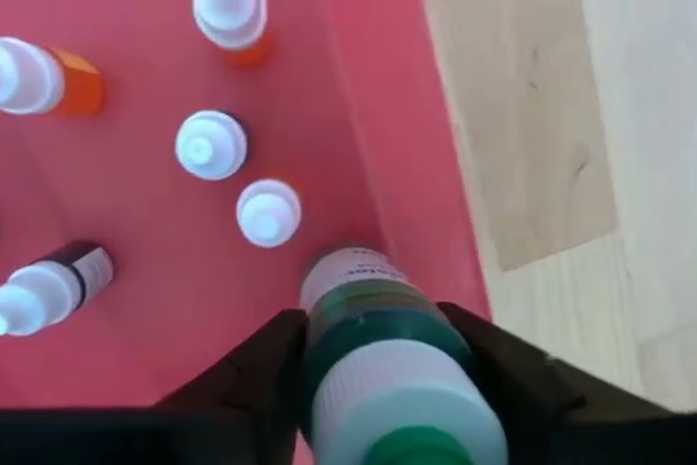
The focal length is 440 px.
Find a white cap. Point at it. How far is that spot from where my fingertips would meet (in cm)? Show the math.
Where the fingertips would meet: at (369, 318), depth ≈ 10.9 cm
White cap: at (212, 136), depth ≈ 10.9 cm
Forward = object depth - fingertip depth = 10.9 - 10.9 = 0.0 cm
Right of the fingertips ≈ -3.9 cm
Down from the fingertips ≈ -4.5 cm
Distance = sqrt(forward^2 + right^2 + down^2) = sqrt(0.0^2 + (-3.9)^2 + (-4.5)^2) = 6.0 cm
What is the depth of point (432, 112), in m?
0.150
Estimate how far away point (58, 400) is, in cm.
16.6
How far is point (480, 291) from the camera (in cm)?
17.0
